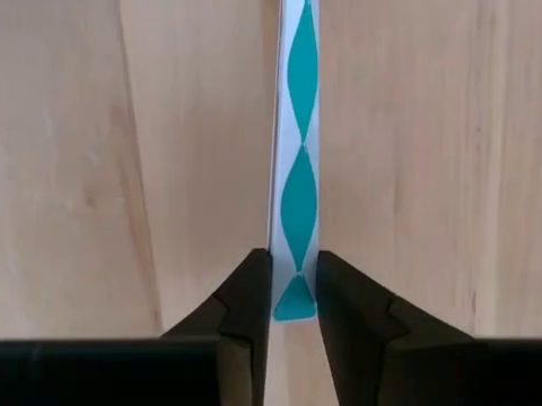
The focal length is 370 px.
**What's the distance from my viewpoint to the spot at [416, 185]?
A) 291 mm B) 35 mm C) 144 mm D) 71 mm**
C) 144 mm

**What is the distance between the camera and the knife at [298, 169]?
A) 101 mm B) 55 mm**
A) 101 mm

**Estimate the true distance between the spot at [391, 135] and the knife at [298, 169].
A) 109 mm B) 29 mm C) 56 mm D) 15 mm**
C) 56 mm

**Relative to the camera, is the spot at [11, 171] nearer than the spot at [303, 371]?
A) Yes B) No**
A) Yes

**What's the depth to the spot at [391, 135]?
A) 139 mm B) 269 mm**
A) 139 mm

